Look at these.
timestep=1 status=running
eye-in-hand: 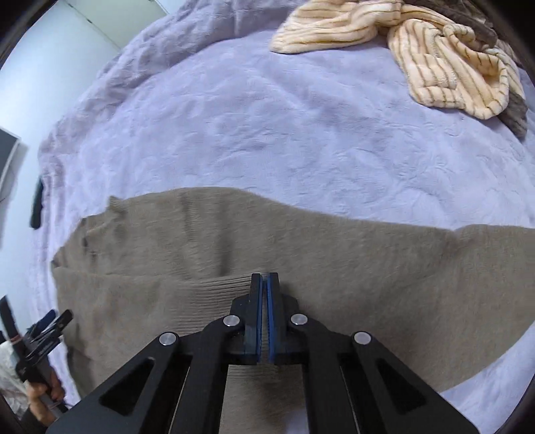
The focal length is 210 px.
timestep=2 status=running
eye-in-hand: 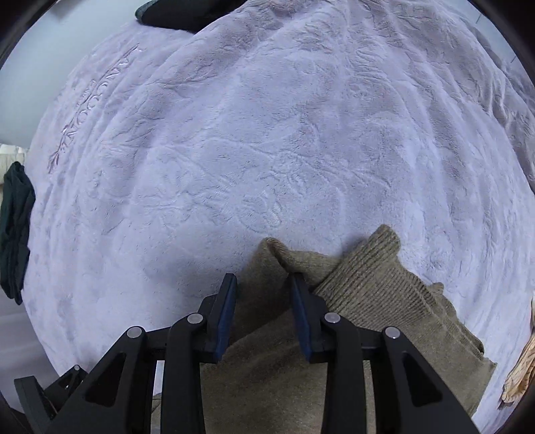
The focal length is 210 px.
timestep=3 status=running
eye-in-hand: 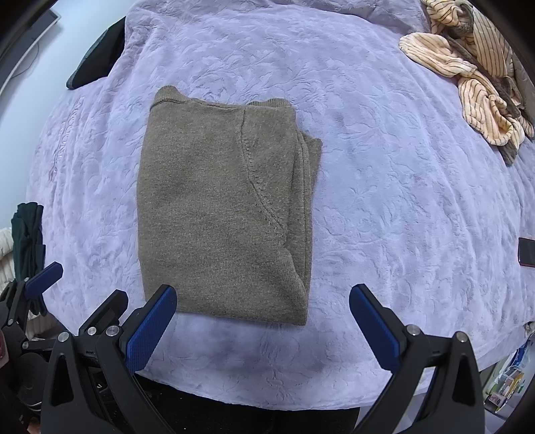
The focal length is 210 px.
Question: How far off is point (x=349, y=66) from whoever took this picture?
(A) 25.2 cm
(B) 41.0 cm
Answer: A

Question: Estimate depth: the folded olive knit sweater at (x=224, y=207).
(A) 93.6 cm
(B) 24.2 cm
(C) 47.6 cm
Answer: B

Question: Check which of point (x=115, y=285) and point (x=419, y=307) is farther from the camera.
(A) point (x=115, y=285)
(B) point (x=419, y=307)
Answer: A

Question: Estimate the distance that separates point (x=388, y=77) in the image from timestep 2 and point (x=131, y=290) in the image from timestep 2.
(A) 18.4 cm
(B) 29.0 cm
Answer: B

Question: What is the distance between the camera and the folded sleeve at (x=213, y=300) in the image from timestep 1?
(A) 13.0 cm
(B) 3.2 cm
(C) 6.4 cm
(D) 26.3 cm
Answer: A

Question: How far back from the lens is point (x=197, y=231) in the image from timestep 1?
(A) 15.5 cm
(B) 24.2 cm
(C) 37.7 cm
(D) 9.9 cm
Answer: A

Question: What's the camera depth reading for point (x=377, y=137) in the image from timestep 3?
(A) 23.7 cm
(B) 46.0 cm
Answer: A

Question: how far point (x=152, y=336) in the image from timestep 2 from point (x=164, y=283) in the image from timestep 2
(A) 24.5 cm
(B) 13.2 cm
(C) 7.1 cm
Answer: C

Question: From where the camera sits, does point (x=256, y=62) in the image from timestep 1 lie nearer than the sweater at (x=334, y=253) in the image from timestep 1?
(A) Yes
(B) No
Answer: B

